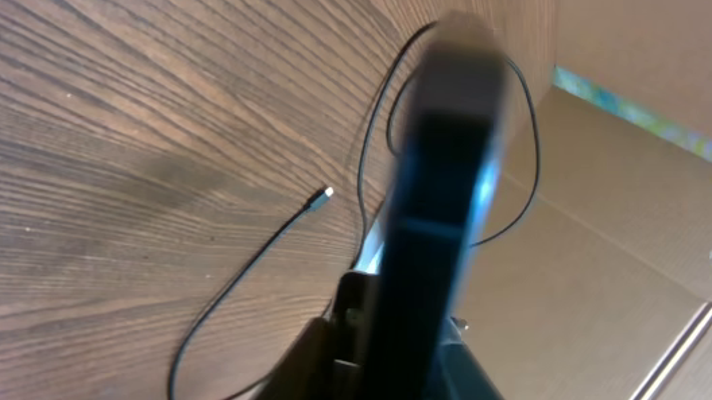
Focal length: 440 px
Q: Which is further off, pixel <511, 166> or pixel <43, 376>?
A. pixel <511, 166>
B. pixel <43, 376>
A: A
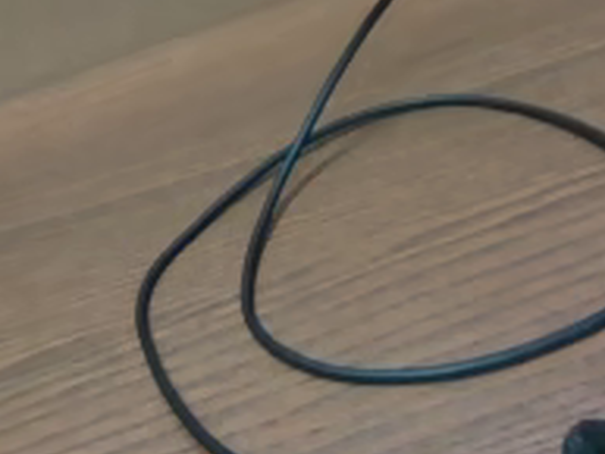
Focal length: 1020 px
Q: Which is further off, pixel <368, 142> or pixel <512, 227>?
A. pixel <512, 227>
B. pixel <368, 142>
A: B
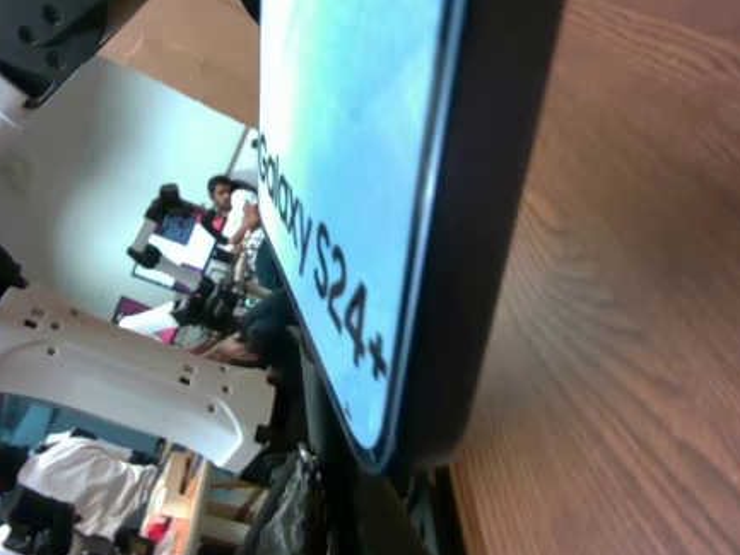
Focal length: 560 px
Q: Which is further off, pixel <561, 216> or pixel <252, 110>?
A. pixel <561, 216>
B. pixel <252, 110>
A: B
